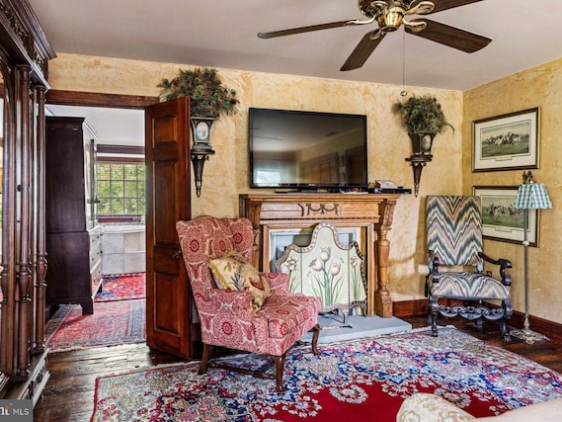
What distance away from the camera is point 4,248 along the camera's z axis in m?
2.14

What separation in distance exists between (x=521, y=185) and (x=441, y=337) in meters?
1.57

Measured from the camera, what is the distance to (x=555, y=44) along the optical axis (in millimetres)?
3284

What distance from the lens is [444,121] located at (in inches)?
177

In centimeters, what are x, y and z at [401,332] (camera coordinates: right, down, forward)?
(115, 116, 386)

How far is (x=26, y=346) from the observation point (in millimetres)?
2447

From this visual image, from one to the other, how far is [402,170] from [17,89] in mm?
3633

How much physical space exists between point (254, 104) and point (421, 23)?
225 centimetres

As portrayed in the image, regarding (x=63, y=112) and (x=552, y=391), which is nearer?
(x=552, y=391)

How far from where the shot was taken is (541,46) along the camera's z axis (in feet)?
10.9

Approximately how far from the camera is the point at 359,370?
3.00 metres

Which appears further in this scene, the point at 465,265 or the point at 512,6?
the point at 465,265

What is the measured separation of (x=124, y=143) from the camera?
8.13 meters

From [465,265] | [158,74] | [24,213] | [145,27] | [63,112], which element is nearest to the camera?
[24,213]

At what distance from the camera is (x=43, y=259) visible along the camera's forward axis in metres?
2.82

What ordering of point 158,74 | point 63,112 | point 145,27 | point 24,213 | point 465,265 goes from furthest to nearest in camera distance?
point 63,112 → point 465,265 → point 158,74 → point 145,27 → point 24,213

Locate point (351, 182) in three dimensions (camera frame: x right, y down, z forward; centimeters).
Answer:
(73, -30, 422)

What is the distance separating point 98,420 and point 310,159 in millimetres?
2804

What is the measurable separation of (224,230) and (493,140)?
306cm

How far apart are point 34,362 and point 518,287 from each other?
427 cm

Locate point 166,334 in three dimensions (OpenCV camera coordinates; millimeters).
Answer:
(-973, 1050, 3429)

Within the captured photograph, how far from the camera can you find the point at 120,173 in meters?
8.28
